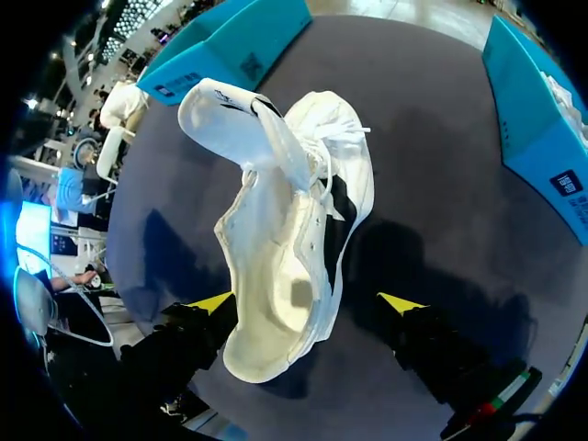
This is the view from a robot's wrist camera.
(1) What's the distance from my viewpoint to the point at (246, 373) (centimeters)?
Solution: 10.3 centimeters.
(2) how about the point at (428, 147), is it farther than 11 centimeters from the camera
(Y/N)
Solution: Y.
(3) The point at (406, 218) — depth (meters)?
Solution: 0.191 meters.
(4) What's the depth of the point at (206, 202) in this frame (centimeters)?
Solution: 27.3 centimeters.
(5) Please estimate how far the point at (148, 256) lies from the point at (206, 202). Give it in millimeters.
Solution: 231 millimeters.
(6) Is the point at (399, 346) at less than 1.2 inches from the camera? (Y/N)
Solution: N.
